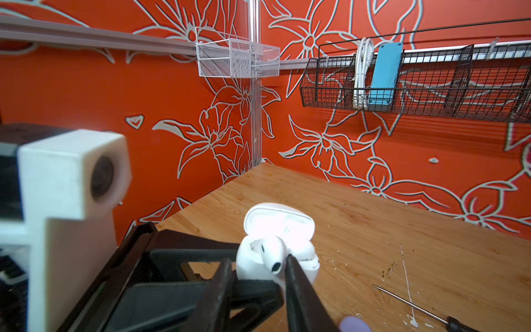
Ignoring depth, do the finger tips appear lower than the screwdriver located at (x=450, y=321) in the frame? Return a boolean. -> False.
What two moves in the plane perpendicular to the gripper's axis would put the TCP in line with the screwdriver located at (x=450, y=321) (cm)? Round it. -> You'd move 29 centimetres right and 24 centimetres down.
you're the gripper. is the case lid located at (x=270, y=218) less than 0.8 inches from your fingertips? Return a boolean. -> false
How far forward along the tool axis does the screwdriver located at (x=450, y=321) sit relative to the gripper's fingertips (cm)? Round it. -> 9 centimetres more.
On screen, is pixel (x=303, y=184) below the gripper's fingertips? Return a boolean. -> False.
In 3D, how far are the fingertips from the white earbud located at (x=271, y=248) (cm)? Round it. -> About 1 centimetre.
